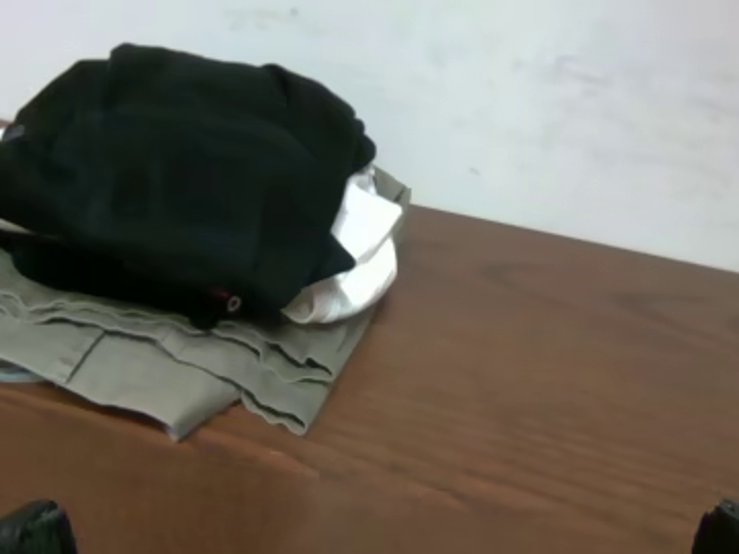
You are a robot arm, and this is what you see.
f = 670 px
- camera range to the white wall at [654, 74]: 0.533 meters.
- Euclidean the white wall at [654, 74]–the spot at [682, 420]: 0.287 meters.
- estimated depth of the spot at [625, 72]: 0.535 meters.
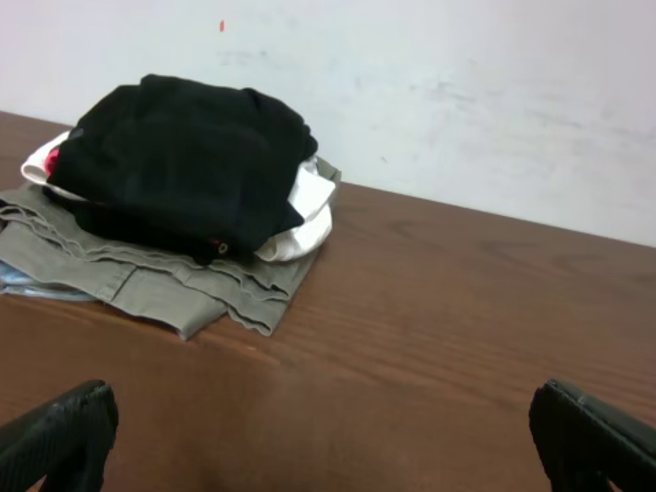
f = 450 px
- camera range to the spot at [589, 243]: 0.587 meters.
- Euclidean the spot at [164, 256]–the black garment at [187, 151]: 0.085 meters.
- estimated depth of the white wall at [502, 96]: 0.535 meters.
